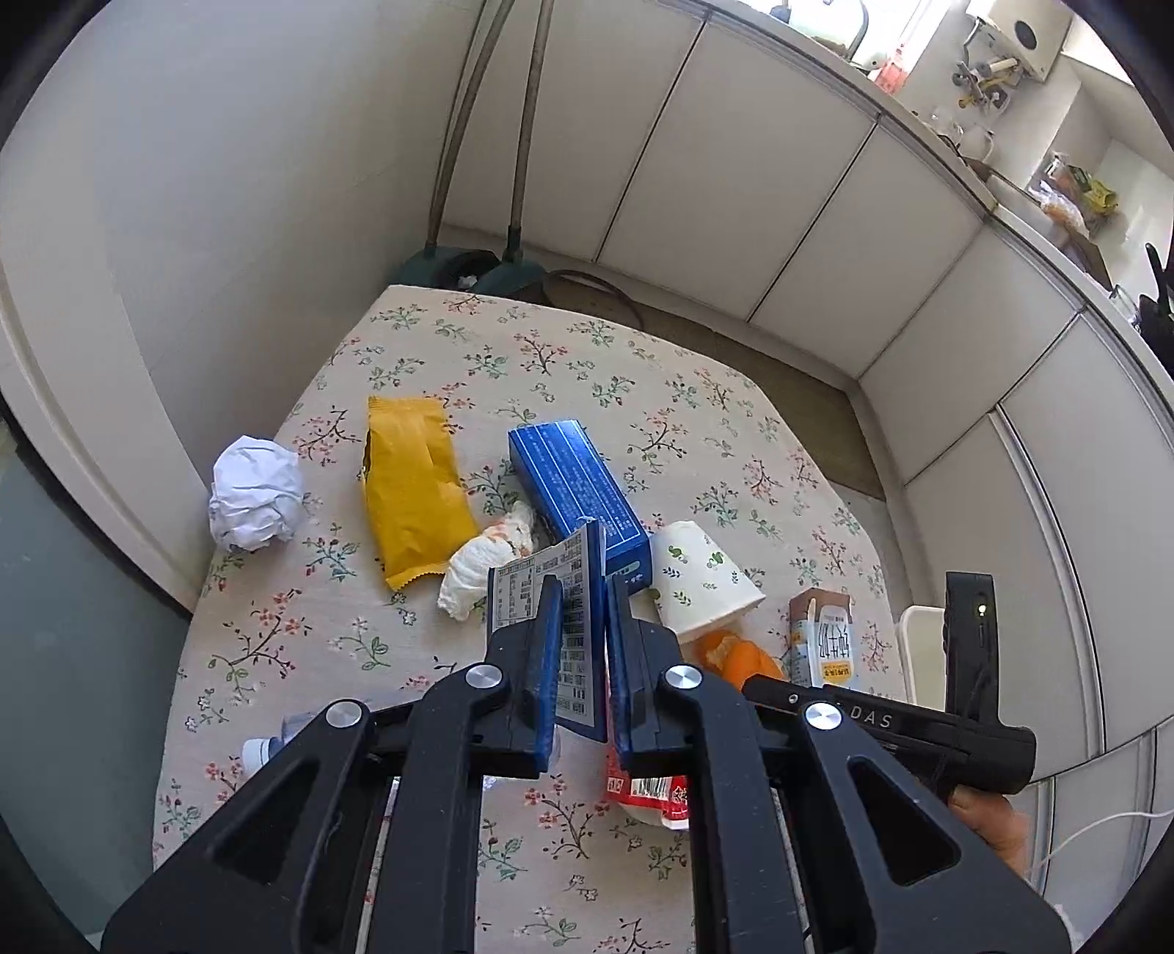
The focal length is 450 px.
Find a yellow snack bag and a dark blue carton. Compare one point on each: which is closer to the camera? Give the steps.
Yellow snack bag: at (417, 501), depth ~ 27.7 cm
Dark blue carton: at (564, 475), depth ~ 30.8 cm
Comparison: 27.7 < 30.8
Closer: yellow snack bag
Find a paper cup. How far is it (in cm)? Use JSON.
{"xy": [703, 591], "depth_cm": 30.1}
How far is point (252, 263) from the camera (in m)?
0.34
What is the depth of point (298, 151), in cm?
31.5
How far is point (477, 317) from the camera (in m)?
0.43
